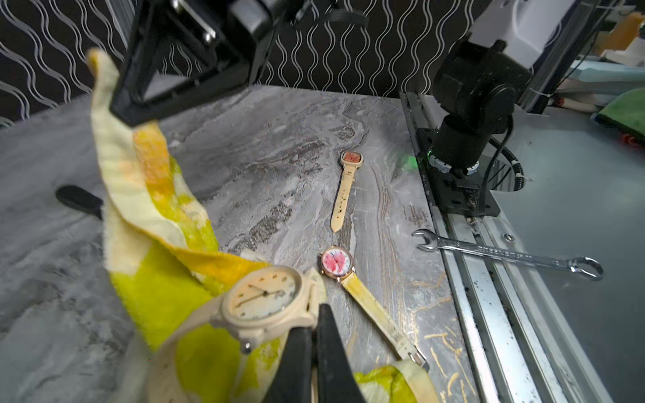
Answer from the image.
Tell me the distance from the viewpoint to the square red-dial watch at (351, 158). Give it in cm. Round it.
35 cm.
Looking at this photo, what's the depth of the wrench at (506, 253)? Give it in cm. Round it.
24 cm.
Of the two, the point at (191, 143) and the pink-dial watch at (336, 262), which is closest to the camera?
The pink-dial watch at (336, 262).
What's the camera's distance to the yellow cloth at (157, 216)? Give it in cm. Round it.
14 cm.
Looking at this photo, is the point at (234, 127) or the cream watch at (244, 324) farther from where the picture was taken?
The point at (234, 127).
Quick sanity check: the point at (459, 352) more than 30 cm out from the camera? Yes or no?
No.
